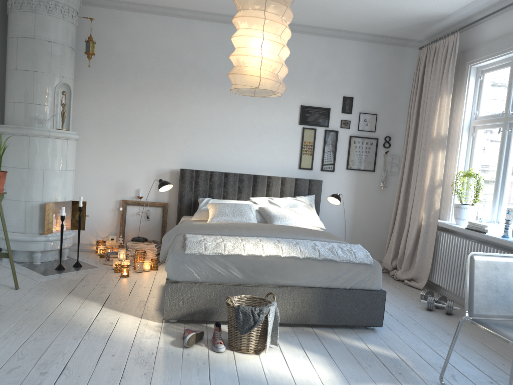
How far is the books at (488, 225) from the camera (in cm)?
399.3
